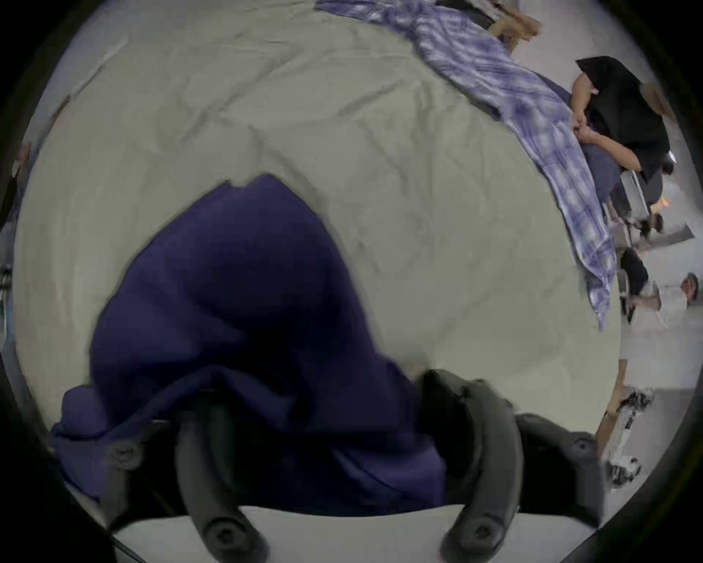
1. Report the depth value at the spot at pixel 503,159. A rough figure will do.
12 centimeters.
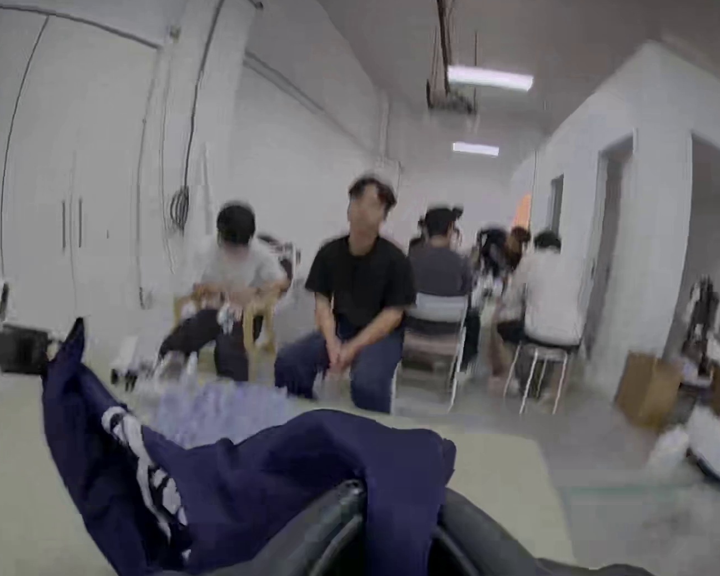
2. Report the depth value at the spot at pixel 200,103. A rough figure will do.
207 centimeters.
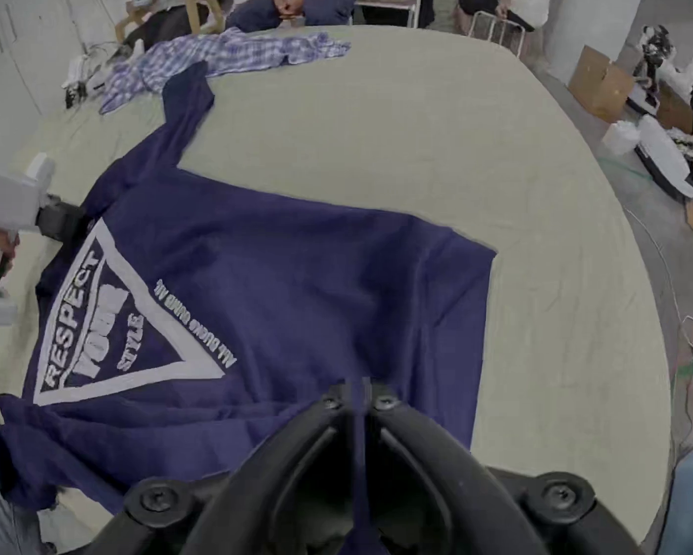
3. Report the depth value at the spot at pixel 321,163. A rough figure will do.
31 centimeters.
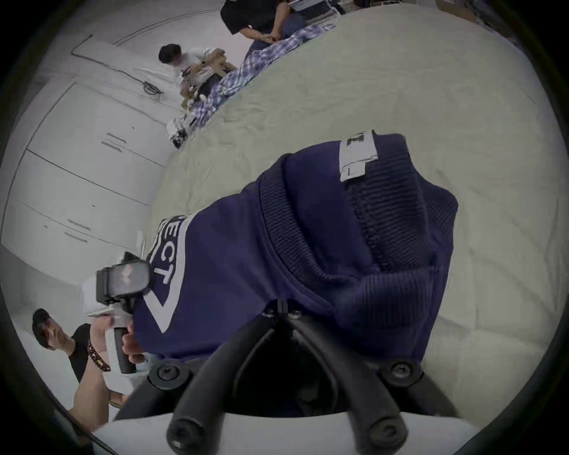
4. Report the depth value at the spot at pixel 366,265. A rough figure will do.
7 centimeters.
